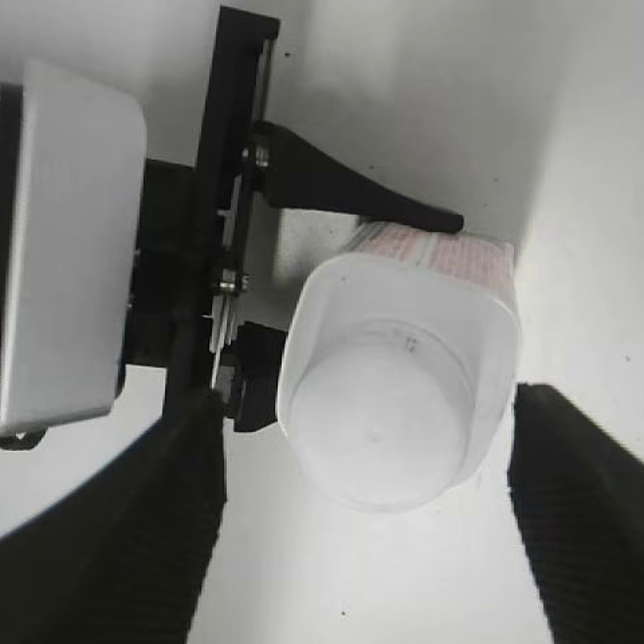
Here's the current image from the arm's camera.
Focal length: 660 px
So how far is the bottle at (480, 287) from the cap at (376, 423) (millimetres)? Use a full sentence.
Between the bottle at (480, 287) and the cap at (376, 423), the distance is 44 millimetres.
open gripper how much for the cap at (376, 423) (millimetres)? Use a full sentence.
The width of the cap at (376, 423) is 37 millimetres.
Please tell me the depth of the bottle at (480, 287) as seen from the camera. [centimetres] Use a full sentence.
The distance from the camera to the bottle at (480, 287) is 15.8 centimetres.
